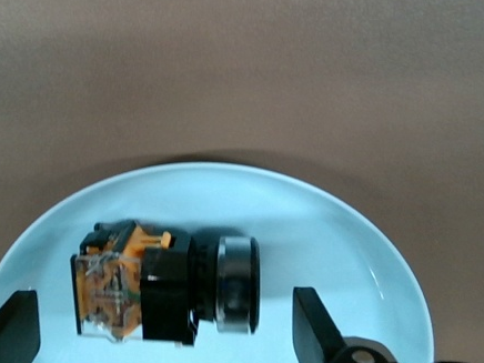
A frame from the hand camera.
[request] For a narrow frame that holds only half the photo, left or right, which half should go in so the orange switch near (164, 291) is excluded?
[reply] right
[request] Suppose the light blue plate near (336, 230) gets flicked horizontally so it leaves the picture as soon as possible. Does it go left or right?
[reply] right
